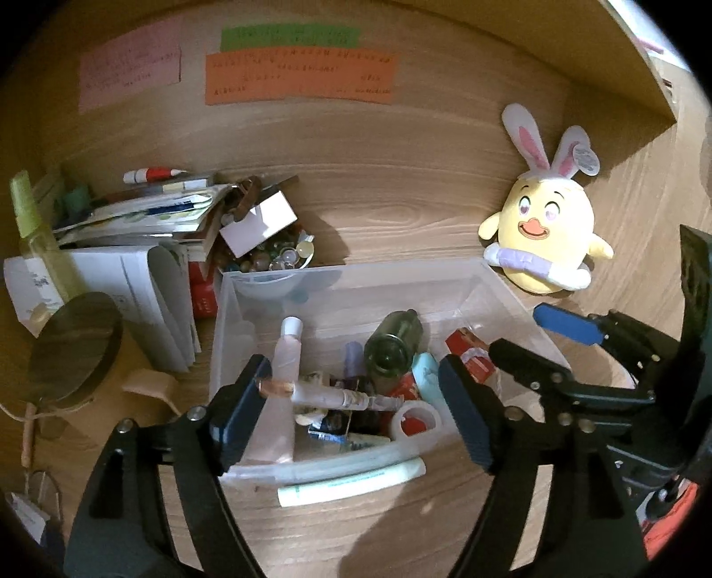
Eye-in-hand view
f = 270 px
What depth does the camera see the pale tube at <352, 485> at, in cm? I'd estimate 15.1 cm.
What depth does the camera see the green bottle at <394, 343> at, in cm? I'd estimate 20.7 cm.
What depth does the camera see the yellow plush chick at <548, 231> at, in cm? I'd estimate 28.6 cm.
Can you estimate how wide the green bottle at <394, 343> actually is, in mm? 37 mm or so.
